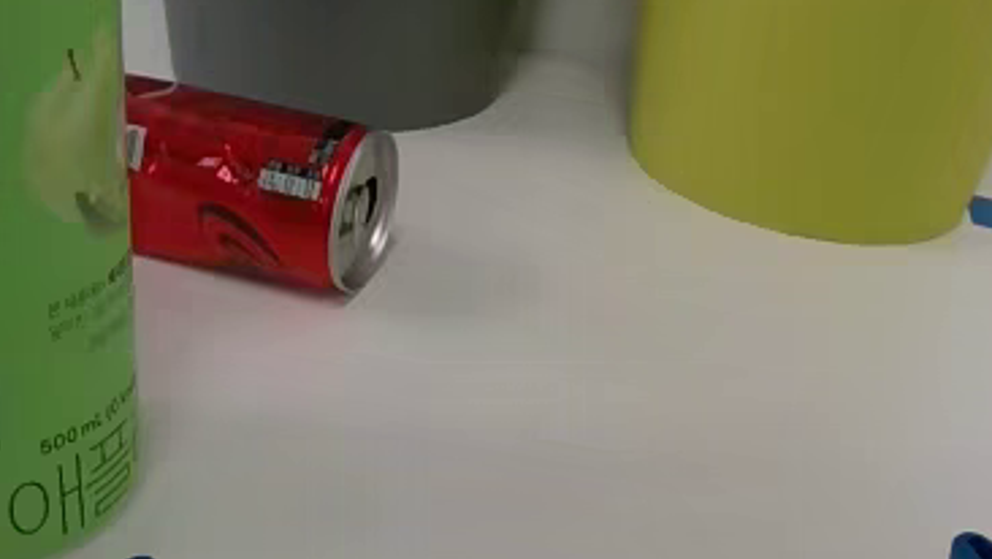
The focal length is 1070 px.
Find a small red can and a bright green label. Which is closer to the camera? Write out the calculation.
Small red can: pixel (196, 177), depth ≈ 31.3 cm
Bright green label: pixel (20, 245), depth ≈ 18.7 cm
Comparison: 18.7 < 31.3
Answer: bright green label
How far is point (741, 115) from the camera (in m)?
0.417
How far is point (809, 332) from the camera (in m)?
0.362
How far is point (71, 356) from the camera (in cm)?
20.5
